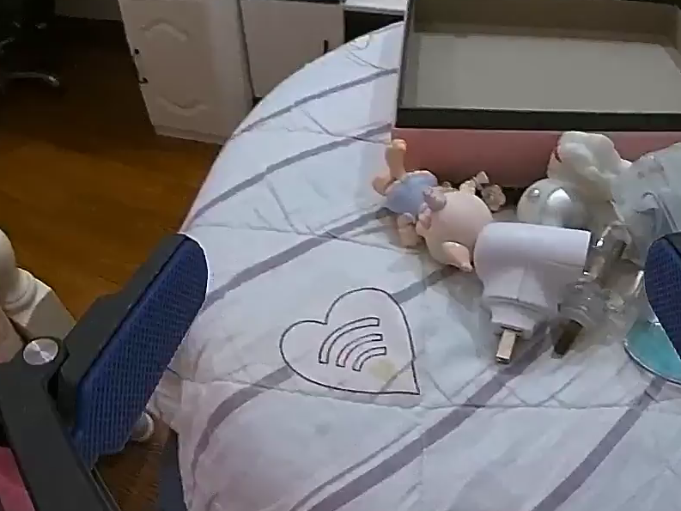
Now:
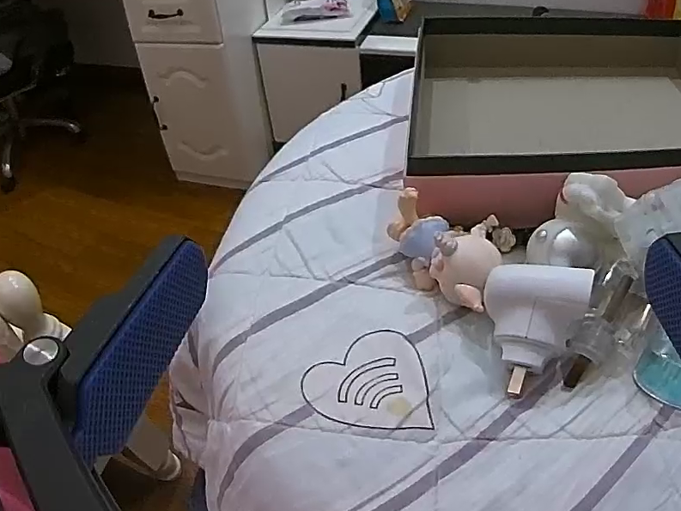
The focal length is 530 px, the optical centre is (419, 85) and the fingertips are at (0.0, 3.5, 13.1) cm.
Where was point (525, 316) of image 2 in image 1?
[517, 277]
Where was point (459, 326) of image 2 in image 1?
[446, 286]
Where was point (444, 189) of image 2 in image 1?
[433, 142]
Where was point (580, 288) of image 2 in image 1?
[574, 250]
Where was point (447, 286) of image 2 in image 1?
[435, 244]
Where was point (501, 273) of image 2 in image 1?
[491, 232]
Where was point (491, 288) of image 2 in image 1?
[481, 247]
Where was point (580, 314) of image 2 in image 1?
[573, 278]
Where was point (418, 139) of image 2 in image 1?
[407, 90]
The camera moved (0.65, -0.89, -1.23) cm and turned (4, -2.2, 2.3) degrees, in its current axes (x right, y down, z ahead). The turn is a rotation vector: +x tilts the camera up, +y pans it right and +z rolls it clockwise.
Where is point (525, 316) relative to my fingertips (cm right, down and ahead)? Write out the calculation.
Match in image 1: (517, 277)
Lens distortion: too large to triangulate
Depth ≈ 23.7 cm
Right of the camera ≈ 5.2 cm
Down from the camera ≈ 11.3 cm
Offset = (right, down, depth) − fingertips = (5.2, 11.3, 23.7) − (0.0, 3.5, 13.1) = (5.2, 7.8, 10.6) cm
Between the fingers? no
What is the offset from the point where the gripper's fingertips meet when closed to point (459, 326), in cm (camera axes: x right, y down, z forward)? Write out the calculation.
Match in image 1: (446, 286)
Lens distortion: too large to triangulate
Depth ≈ 27.1 cm
Right of the camera ≈ 2.2 cm
Down from the camera ≈ 13.4 cm
Offset = (right, down, depth) − fingertips = (2.2, 13.4, 27.1) − (0.0, 3.5, 13.1) = (2.2, 9.9, 14.0) cm
Between the fingers? no
